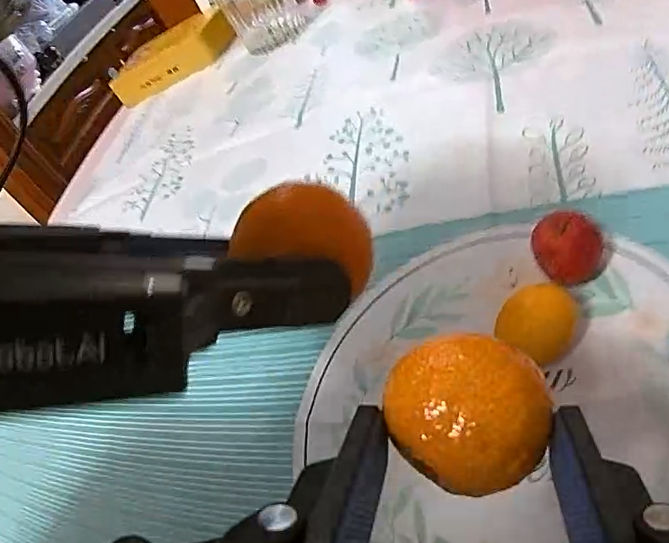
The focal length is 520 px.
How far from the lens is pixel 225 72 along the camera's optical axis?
1.902 ft

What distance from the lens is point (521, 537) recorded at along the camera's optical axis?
16.9cm

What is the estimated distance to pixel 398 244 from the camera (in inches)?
11.25

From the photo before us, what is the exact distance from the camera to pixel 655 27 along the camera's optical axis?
0.978 ft

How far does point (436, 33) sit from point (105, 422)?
40.6 centimetres

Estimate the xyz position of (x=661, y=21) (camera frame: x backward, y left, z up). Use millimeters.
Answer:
(-299, -234, 196)

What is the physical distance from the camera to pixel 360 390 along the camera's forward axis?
0.243 m

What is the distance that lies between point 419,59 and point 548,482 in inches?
13.45

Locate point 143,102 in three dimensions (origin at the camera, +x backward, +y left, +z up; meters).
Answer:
(-0.680, 0.284, 0.236)

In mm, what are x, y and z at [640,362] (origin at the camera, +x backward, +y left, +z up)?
(-183, -125, -38)

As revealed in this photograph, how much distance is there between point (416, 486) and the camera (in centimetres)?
20.2

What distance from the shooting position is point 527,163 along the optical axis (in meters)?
0.276

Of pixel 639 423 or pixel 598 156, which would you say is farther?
pixel 598 156

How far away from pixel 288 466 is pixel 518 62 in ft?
1.011

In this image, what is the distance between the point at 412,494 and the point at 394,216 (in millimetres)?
160

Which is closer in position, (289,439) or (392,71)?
(289,439)

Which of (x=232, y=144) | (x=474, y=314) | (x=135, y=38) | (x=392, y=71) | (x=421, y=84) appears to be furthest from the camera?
(x=135, y=38)

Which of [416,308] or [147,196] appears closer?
[416,308]

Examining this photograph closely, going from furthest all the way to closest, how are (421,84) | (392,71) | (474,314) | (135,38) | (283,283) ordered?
(135,38)
(392,71)
(421,84)
(474,314)
(283,283)

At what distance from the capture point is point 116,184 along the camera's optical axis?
1.776 feet

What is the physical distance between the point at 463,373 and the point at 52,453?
0.363m

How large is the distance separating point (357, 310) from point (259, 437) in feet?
0.276

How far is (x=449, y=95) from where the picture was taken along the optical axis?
349 mm
